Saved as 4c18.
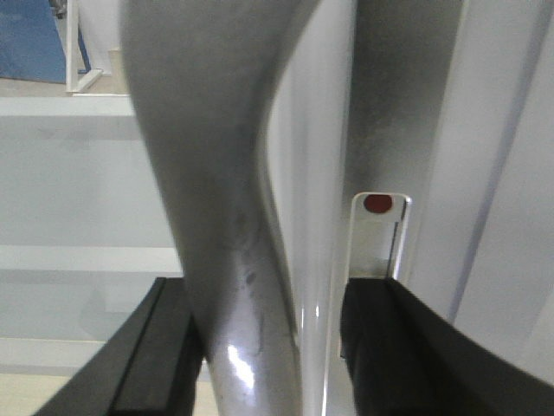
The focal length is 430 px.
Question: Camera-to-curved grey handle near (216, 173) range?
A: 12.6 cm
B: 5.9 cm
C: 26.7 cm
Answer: B

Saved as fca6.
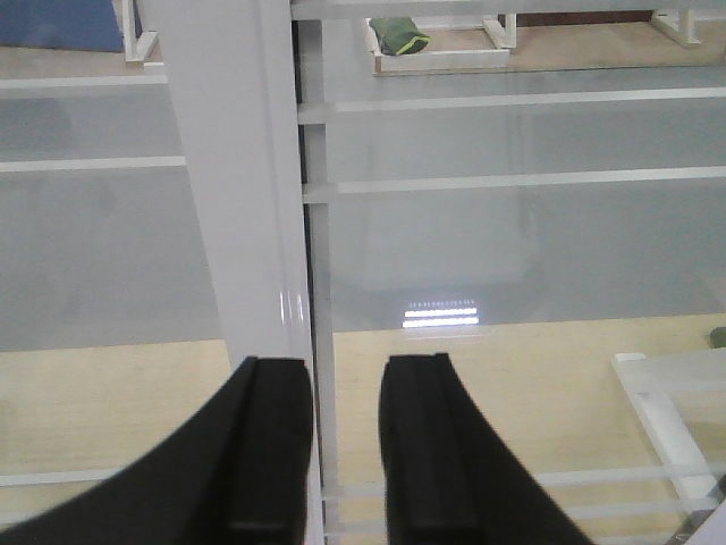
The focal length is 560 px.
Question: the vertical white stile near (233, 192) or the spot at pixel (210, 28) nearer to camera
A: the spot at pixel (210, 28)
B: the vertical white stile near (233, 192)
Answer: A

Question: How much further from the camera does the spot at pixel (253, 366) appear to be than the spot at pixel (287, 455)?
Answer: 2.1 cm

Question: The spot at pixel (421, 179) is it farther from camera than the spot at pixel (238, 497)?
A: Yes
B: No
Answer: A

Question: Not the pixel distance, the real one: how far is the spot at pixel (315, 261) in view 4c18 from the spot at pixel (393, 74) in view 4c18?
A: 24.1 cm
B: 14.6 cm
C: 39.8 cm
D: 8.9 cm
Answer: D

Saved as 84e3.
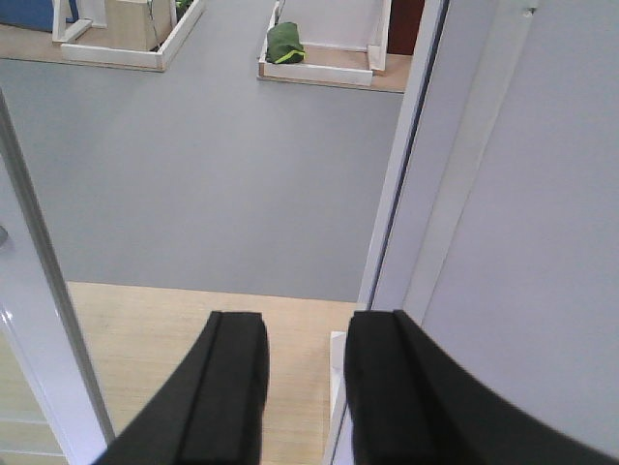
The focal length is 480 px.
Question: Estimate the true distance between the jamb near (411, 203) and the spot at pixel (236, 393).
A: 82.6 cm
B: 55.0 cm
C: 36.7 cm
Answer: C

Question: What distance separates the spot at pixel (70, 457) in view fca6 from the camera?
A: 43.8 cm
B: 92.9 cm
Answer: B

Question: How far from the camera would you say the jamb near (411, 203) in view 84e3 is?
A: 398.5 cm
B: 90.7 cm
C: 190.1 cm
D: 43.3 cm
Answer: D

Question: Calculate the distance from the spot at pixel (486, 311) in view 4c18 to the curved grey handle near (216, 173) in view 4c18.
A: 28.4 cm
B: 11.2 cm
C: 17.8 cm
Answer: C

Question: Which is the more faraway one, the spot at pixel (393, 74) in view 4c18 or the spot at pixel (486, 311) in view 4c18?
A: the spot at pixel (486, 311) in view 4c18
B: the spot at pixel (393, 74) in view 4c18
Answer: A

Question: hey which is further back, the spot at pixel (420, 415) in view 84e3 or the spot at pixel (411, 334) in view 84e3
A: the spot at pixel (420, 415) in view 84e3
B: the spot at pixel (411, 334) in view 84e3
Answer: B

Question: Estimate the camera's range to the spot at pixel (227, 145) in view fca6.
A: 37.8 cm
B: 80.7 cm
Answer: A

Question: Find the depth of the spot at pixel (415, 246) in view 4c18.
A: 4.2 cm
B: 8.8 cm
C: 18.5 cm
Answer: C

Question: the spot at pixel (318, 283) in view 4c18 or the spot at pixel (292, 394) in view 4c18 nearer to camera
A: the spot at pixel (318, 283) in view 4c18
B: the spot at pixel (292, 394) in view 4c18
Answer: B

